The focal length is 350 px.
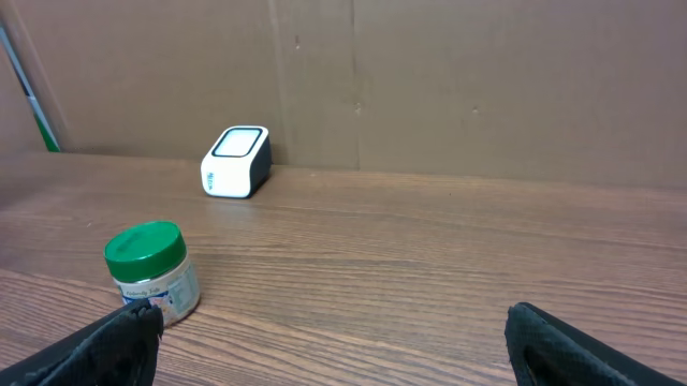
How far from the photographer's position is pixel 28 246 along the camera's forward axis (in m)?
0.480

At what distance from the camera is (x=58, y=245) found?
47.9 cm

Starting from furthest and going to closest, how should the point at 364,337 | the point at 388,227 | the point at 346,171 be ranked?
the point at 346,171
the point at 388,227
the point at 364,337

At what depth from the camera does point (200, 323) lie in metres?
0.337

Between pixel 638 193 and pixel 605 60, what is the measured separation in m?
0.203

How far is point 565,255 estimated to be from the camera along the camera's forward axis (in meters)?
0.395

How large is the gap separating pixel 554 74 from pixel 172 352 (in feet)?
1.924

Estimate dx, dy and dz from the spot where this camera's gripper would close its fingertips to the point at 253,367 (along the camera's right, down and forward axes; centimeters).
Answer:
(-7.2, 11.3, 19.6)

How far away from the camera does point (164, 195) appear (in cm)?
60.2

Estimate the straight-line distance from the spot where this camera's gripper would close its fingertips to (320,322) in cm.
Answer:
25.1

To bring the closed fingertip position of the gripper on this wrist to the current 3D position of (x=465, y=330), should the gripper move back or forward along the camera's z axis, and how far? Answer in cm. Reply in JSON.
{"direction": "forward", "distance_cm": 21.6}

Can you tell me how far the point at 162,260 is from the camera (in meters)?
0.307

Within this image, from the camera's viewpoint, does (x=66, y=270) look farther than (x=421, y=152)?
No

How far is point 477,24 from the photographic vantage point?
1.637ft

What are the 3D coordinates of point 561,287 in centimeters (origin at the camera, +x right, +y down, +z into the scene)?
(22.4, 9.7, 34.9)

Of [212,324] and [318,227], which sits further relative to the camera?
[318,227]

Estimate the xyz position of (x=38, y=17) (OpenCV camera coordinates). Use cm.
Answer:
(-65.1, -37.5, 74.5)

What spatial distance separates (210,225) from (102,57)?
51.9 centimetres

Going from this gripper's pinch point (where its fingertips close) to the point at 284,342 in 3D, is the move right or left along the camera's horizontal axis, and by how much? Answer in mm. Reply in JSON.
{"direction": "left", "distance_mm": 49}

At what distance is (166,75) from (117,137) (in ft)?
0.796

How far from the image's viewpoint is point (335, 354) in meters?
0.297

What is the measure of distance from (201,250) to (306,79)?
1.120 feet

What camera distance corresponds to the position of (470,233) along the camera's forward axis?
1.464ft

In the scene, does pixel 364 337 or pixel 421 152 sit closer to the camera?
pixel 364 337

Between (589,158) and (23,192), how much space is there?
3.268 feet

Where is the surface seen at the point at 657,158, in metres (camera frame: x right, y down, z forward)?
(0.465, -0.049, 0.505)

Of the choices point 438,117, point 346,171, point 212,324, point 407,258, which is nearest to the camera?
point 212,324
